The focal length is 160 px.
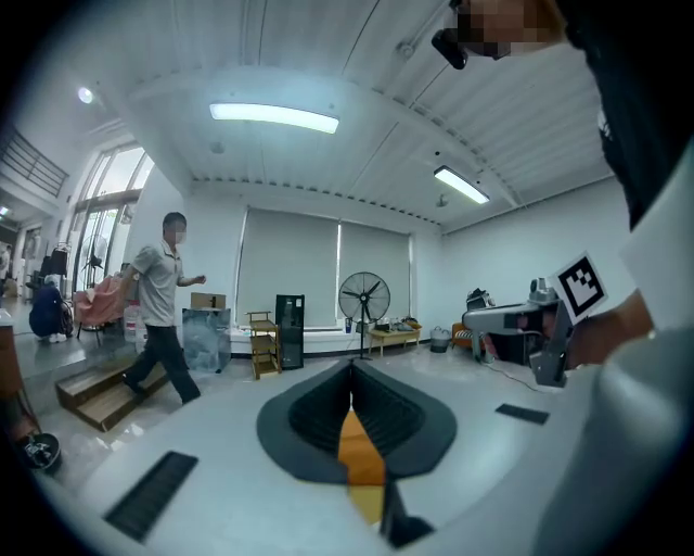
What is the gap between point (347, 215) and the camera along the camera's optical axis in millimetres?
3136

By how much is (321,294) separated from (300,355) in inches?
46.47

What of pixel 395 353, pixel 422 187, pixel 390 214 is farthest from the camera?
pixel 390 214

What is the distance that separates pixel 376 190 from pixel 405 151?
977 mm

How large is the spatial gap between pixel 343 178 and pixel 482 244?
319.4 centimetres

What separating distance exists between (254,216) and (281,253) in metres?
0.882

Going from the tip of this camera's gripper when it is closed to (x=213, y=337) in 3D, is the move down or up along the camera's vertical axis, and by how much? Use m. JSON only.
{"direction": "down", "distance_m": 0.662}

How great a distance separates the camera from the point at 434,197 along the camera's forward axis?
2688 millimetres

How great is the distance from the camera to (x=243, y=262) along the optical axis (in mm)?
2523

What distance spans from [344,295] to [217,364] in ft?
6.601

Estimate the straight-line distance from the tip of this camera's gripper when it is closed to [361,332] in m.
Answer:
2.506

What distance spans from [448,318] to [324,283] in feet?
10.242

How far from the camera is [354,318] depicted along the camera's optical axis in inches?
97.45

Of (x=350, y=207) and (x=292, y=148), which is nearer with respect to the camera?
(x=292, y=148)

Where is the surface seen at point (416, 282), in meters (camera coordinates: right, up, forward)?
(1.522, -0.063, 3.518)

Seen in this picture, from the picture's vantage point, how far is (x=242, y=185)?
7.693ft

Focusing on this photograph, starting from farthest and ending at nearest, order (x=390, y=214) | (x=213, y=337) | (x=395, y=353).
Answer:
1. (x=390, y=214)
2. (x=395, y=353)
3. (x=213, y=337)

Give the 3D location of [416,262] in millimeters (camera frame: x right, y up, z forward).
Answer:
(1547, 409, 3567)

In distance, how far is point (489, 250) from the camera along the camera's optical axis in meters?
2.813

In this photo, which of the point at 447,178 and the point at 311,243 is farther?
the point at 311,243

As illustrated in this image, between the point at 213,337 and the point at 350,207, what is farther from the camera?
the point at 350,207

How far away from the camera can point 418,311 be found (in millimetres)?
3461

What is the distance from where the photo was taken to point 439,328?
2.998 meters

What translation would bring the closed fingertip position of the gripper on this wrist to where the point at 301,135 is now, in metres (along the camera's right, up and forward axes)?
(-0.575, 1.792, 1.428)

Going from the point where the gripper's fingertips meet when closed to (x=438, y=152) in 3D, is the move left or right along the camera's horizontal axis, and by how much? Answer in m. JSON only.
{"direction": "right", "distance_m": 1.161}

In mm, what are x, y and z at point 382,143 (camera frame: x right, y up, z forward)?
(409, 1694, 1664)

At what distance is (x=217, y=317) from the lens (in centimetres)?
171.5
